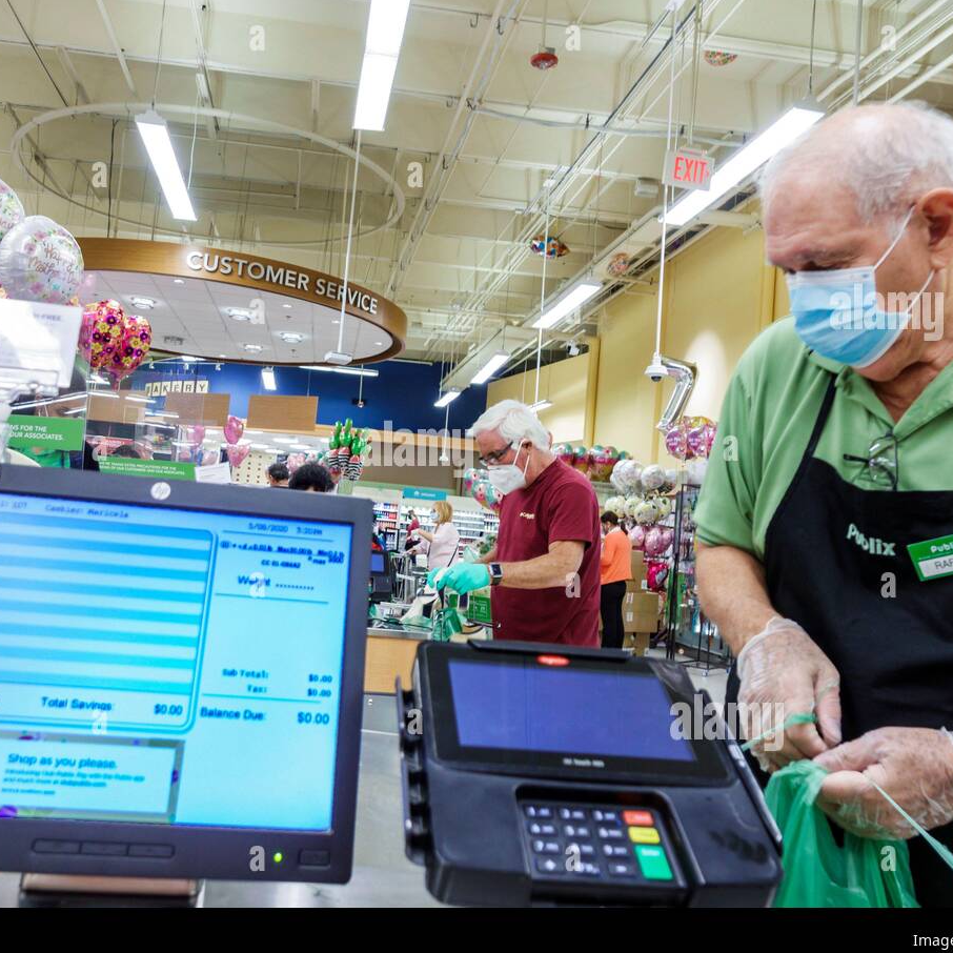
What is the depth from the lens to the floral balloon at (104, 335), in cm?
362.5
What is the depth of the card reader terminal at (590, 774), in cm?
71.3
